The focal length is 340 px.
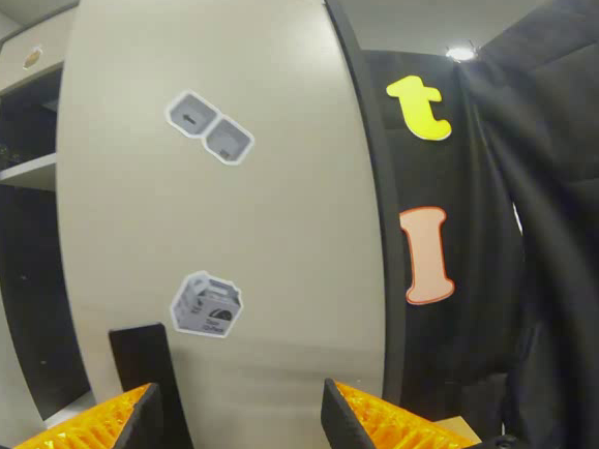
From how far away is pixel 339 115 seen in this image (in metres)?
0.28

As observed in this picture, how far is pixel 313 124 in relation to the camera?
27.4 centimetres

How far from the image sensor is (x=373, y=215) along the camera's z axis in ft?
0.91

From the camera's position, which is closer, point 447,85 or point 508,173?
point 508,173

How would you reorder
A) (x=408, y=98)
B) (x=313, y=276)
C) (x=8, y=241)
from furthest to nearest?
(x=408, y=98) > (x=8, y=241) > (x=313, y=276)

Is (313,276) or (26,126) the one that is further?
(26,126)

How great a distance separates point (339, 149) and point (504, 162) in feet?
2.98

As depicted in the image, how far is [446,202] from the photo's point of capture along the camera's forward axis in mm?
943

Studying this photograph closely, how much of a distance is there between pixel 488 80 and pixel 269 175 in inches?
42.48

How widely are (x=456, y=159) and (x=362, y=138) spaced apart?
0.85 meters

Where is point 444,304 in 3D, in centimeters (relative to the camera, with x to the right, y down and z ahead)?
(44.6, 25.8, 89.7)

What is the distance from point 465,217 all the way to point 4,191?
113.4 centimetres

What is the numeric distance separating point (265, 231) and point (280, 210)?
0.89 inches

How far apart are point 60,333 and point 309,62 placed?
0.59 meters

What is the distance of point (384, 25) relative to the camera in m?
1.07

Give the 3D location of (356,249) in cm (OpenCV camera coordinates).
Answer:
(4.8, 2.3, 27.3)

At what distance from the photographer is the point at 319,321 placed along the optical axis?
0.26 metres

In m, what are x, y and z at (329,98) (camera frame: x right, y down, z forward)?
(0.031, -0.129, 0.279)

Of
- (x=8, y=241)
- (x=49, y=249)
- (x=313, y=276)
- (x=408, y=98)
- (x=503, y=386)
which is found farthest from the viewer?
(x=408, y=98)

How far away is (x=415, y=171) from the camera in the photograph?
944mm

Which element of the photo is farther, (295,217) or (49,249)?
(49,249)

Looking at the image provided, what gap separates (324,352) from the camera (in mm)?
261

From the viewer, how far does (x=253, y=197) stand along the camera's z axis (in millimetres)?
259
